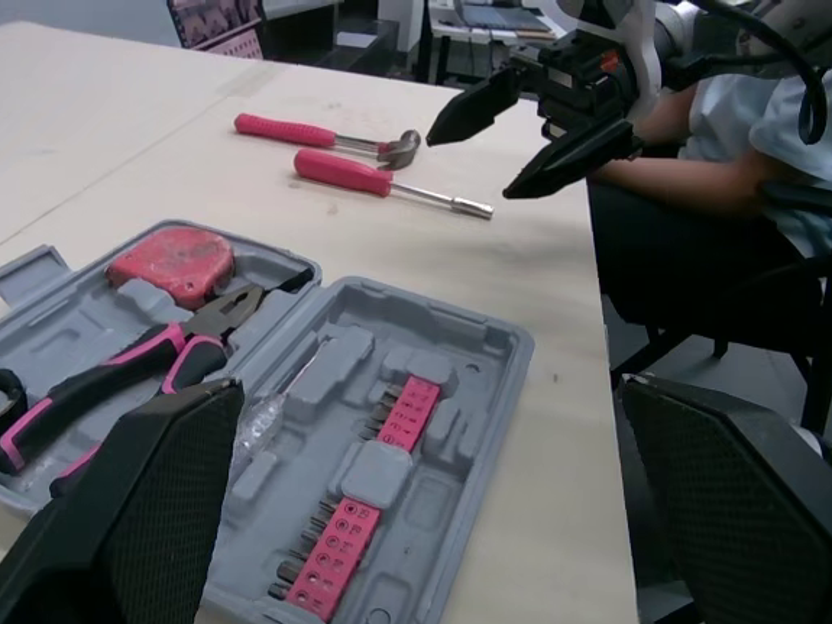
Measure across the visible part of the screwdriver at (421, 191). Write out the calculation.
Real size ≈ 16.8 cm
Opposite edges: (294, 160), (492, 209)
Apparent size = sqrt((492 - 294)^2 + (209 - 160)^2) = 204 px
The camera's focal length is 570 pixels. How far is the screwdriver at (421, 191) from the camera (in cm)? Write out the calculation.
Depth = focal length * real size / apparent size = 570 * 16.8 / 204 = 46.9 cm
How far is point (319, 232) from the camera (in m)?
0.41
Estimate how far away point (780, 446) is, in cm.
6.7
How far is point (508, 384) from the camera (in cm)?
27.8
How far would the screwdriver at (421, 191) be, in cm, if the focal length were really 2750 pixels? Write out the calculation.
Depth = focal length * real size / apparent size = 2750 * 16.8 / 204 = 226.5 cm
